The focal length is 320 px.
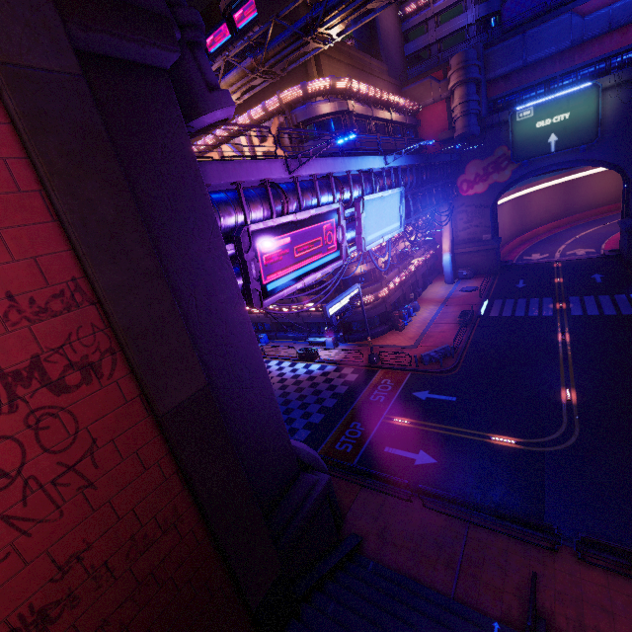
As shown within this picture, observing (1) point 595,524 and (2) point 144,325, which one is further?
(1) point 595,524

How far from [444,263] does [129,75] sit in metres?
40.8

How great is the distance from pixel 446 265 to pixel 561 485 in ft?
105

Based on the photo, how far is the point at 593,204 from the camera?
59.4 m

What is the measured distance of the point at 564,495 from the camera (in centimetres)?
1340

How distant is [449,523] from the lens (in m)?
13.3

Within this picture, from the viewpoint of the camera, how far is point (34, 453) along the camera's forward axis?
512cm

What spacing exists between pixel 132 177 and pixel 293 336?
30.7 meters

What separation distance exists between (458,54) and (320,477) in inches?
1719

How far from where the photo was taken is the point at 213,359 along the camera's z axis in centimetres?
888

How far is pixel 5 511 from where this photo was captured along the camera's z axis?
4.84m

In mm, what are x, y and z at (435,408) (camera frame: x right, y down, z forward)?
(7778, 5985, 20484)

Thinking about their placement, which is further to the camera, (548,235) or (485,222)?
(548,235)

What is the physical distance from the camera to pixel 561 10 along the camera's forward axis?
105ft

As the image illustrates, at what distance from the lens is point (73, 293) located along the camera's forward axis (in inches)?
220

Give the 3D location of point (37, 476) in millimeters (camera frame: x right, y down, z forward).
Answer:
(-4542, 2612, 5145)

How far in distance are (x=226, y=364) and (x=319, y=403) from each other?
16.2 metres

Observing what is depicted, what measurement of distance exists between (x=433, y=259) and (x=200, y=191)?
43038 mm

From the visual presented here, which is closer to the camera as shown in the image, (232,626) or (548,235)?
(232,626)

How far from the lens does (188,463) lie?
6934mm

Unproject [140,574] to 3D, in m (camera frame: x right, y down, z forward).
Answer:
(-3.55, 5.24, 6.41)

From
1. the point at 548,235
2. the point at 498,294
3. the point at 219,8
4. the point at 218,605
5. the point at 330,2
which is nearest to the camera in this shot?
the point at 218,605

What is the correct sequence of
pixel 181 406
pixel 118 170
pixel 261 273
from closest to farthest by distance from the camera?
pixel 118 170 → pixel 181 406 → pixel 261 273
